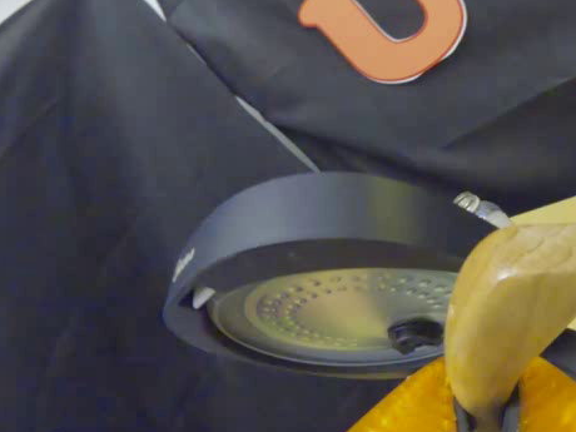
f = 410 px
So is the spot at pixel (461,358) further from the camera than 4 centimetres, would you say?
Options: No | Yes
Yes
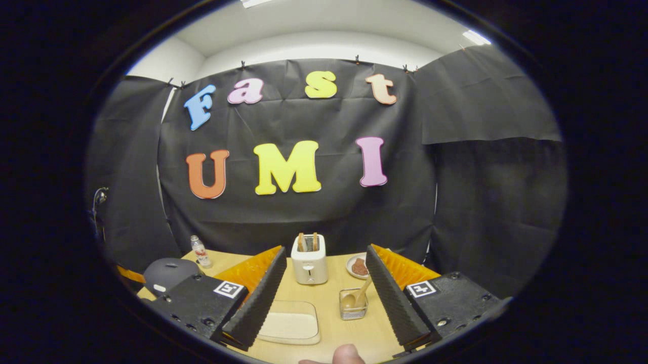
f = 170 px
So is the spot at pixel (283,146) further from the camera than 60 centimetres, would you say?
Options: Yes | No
Yes
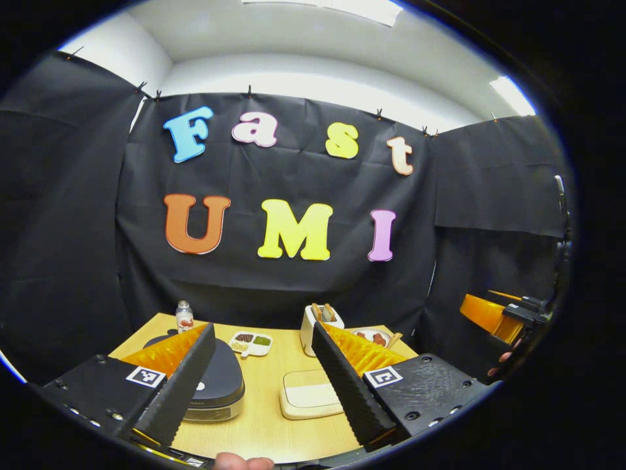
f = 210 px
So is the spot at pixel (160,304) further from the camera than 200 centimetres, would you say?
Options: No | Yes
No
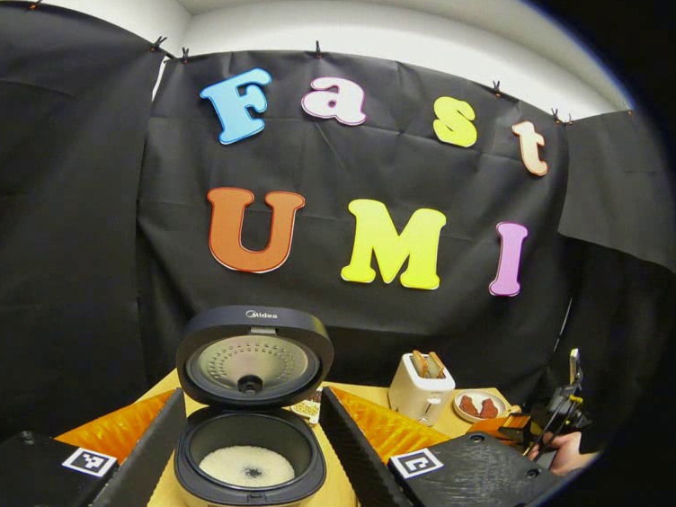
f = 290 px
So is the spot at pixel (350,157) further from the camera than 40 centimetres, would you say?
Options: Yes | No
Yes
